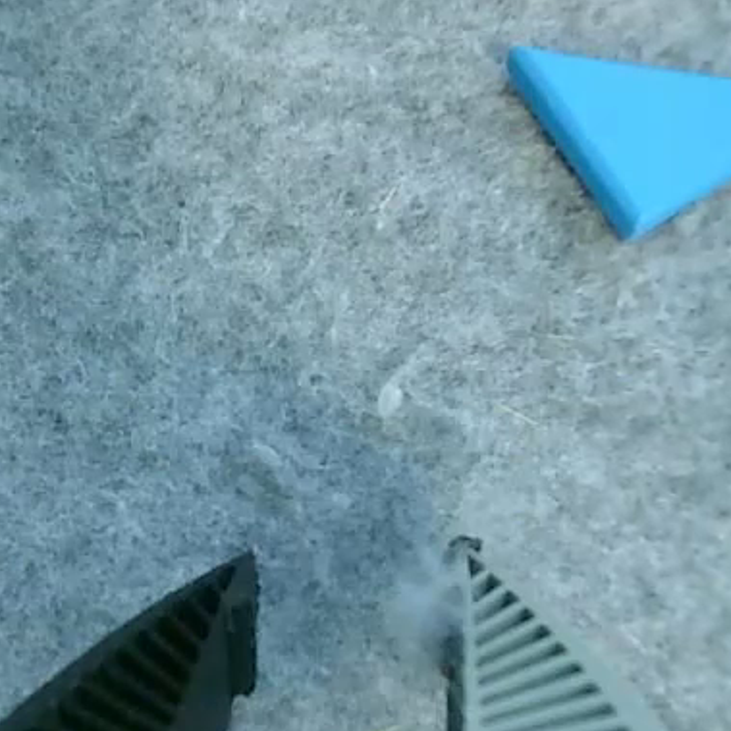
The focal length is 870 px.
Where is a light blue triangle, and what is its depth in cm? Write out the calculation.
Pixel: (656, 120)
Endpoints: (650, 230), (675, 70)
Size in the image = √((675 − 650)² + (230 − 70)²) = 162 px
True size ≈ 2.4 cm
Distance from the camera = focal length × true size ÷ size in the image = 870 × 2.4 ÷ 162 = 12.9 cm
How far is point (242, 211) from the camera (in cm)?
14.3
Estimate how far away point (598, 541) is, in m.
0.13
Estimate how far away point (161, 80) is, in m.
0.15
